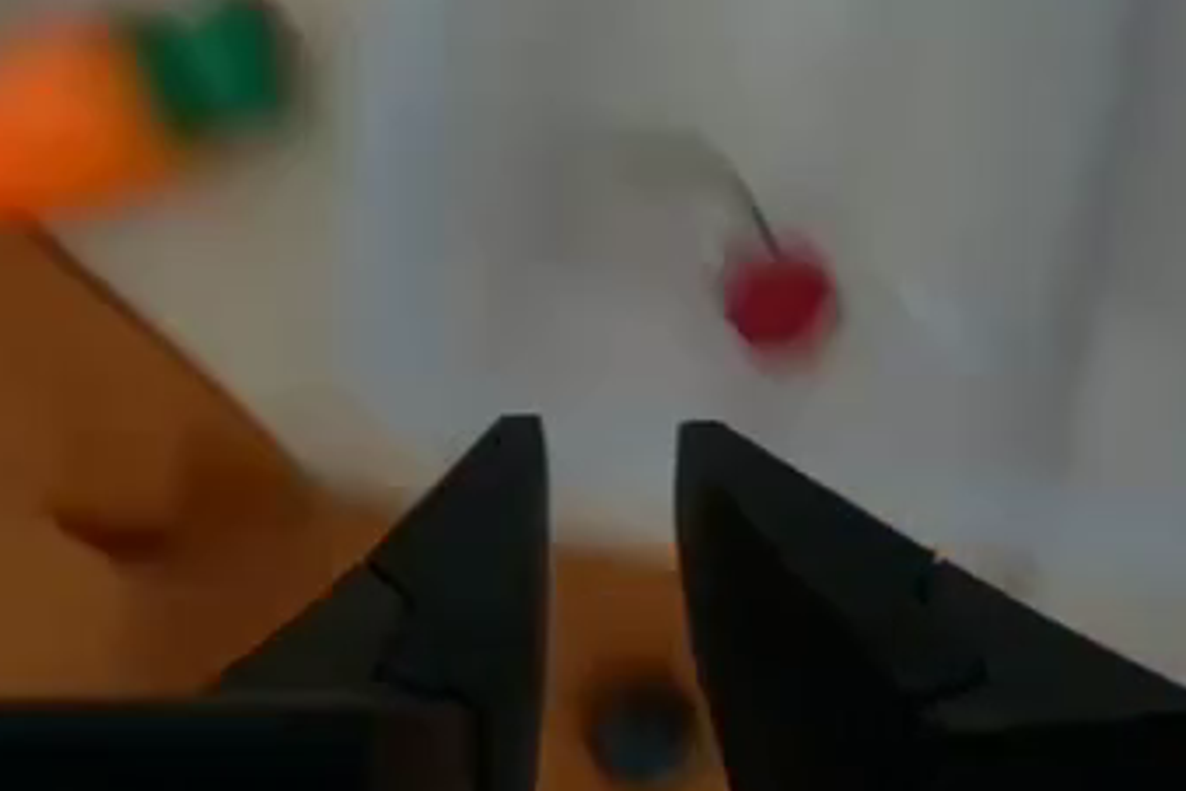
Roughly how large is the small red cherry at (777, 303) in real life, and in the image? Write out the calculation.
Real size ≈ 2.4 cm
Edges: (725, 310), (836, 296)
Apparent size = √((836 − 725)² + (310 − 296)²) = 112 px
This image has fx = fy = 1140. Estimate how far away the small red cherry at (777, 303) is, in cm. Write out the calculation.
Depth = focal length × real size ÷ apparent size = 1140 × 2.4 ÷ 112 = 24.4 cm
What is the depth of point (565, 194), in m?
0.26
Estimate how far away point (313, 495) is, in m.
0.27
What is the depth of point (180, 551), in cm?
26.5
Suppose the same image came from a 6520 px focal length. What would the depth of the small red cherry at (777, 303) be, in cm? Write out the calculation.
Depth = focal length × real size ÷ apparent size = 6520 × 2.4 ÷ 112 = 139.7 cm
